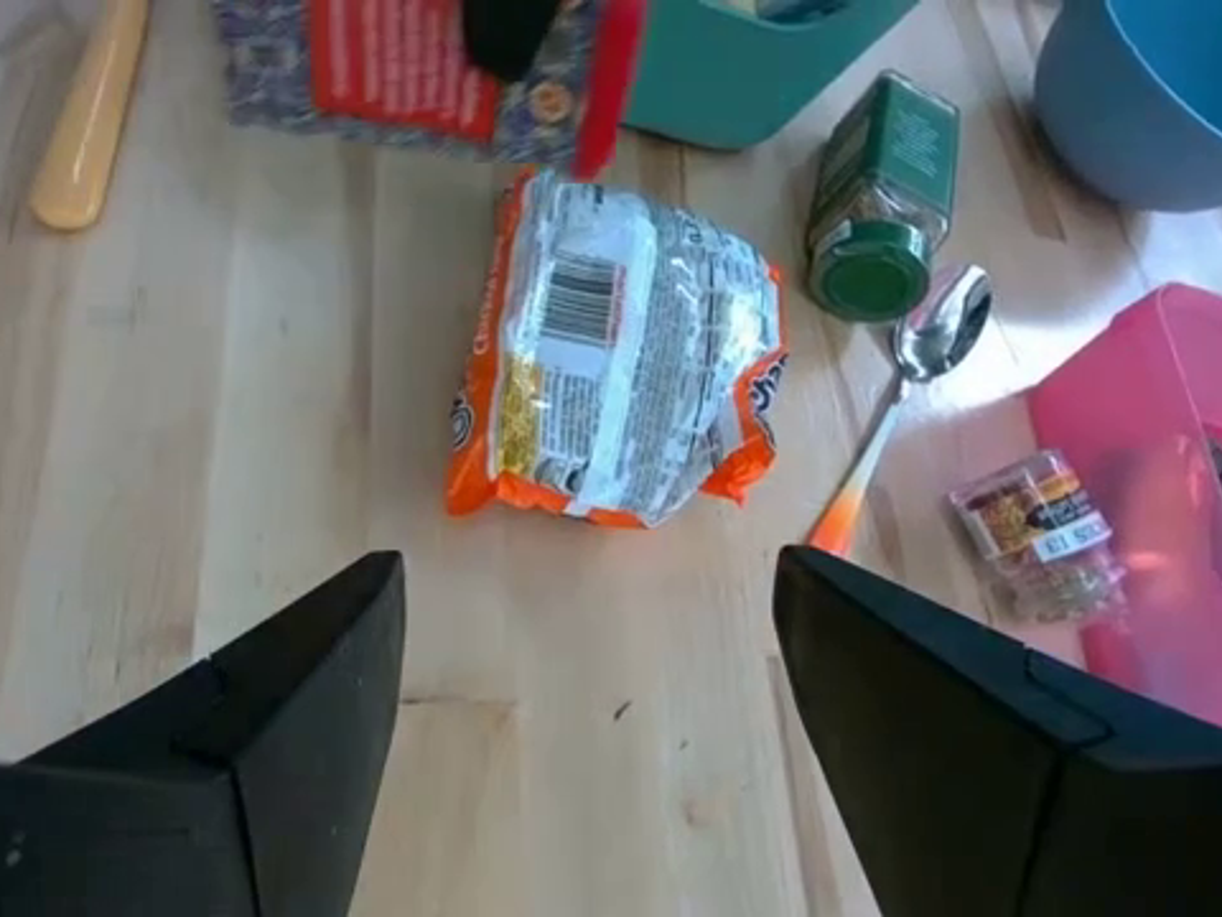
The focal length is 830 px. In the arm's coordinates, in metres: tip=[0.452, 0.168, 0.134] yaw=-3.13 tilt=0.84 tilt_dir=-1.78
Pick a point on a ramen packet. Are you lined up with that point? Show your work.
Ramen packet: at (627, 357)
Spot straight below the gripper: (447, 734)
Error right in the picture ~ 0.046 m
Error up in the picture ~ 0.110 m
Picture right, in the arm's axes = (cos(yaw), sin(yaw)) = (cos(-3.13), sin(-3.13)) = (-1.000, -0.012)
Picture up, in the arm's axes = (-sin(yaw), cos(yaw)) = (0.012, -1.000)
Move = error right * picture right + error up * picture up = 0.046 * (-1.000, -0.012) + 0.110 * (0.012, -1.000) = (-0.045, -0.111) m
Goal = tip + move = (0.452, 0.168) + (-0.045, -0.111) = (0.407, 0.057) m
Distance to move = sqrt((-0.045)**2 + (-0.111)**2) = 0.120 m
Lined up (within 0.02 m)? 0.120 >= 0.02, so no
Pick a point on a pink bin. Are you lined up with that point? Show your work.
Pink bin: at (1205, 368)
Spot straight below the gripper: (447, 734)
Error right in the picture ~ 0.321 m
Error up in the picture ~ 0.160 m
Picture right, in the arm's axes = (cos(yaw), sin(yaw)) = (cos(-3.13), sin(-3.13)) = (-1.000, -0.012)
Picture up, in the arm's axes = (-sin(yaw), cos(yaw)) = (0.012, -1.000)
Move = error right * picture right + error up * picture up = 0.321 * (-1.000, -0.012) + 0.160 * (0.012, -1.000) = (-0.319, -0.164) m
Goal = tip + move = (0.452, 0.168) + (-0.319, -0.164) = (0.133, 0.004) m
Distance to move = sqrt((-0.319)**2 + (-0.164)**2) = 0.359 m
Lined up (within 0.02 m)? 0.359 >= 0.02, so no
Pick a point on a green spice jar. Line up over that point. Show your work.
Green spice jar: at (882, 202)
Spot straight below the gripper: (447, 734)
Error right in the picture ~ 0.155 m
Error up in the picture ~ 0.199 m
Picture right, in the arm's axes = (cos(yaw), sin(yaw)) = (cos(-3.13), sin(-3.13)) = (-1.000, -0.012)
Picture up, in the arm's axes = (-sin(yaw), cos(yaw)) = (0.012, -1.000)
Move = error right * picture right + error up * picture up = 0.155 * (-1.000, -0.012) + 0.199 * (0.012, -1.000) = (-0.153, -0.201) m
Goal = tip + move = (0.452, 0.168) + (-0.153, -0.201) = (0.299, -0.033) m
Distance to move = sqrt((-0.153)**2 + (-0.201)**2) = 0.253 m
Lined up before moving (within 0.02 m)? 0.253 >= 0.02, so no
